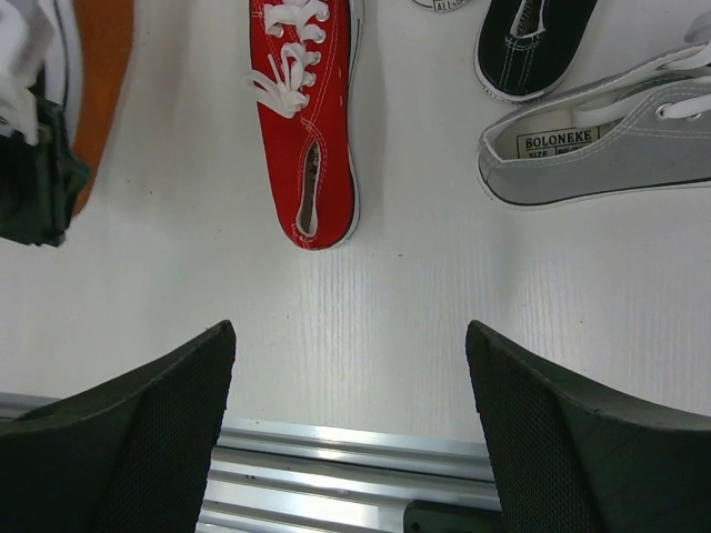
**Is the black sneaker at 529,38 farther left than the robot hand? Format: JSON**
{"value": false}

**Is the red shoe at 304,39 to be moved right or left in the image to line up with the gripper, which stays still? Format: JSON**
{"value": "right"}

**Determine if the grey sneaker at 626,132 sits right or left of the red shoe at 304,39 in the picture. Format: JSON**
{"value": "right"}

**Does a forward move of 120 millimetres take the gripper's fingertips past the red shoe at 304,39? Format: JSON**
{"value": false}

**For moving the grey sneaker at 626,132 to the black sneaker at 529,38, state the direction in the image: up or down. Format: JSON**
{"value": "up"}

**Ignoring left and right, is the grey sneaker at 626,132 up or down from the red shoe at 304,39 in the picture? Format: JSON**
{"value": "down"}

